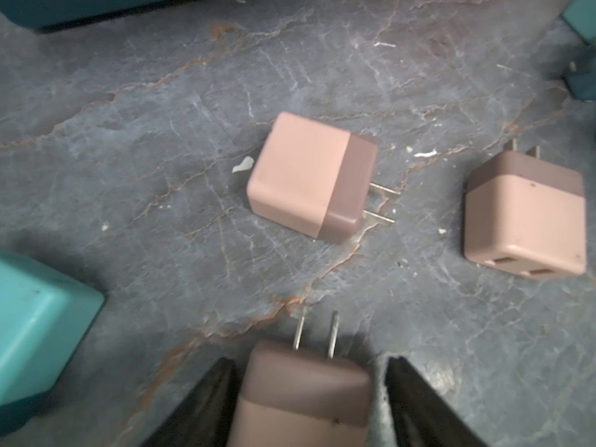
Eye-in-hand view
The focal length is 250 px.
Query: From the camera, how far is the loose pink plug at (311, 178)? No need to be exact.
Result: Approx. 10 centimeters.
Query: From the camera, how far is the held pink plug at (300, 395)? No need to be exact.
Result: Approx. 8 centimeters.
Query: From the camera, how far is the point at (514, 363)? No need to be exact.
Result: Approx. 11 centimeters.
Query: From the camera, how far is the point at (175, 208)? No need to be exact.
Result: Approx. 12 centimeters.
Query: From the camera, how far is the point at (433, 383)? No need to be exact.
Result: Approx. 10 centimeters.
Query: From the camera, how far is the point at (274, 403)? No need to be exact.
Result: Approx. 8 centimeters.
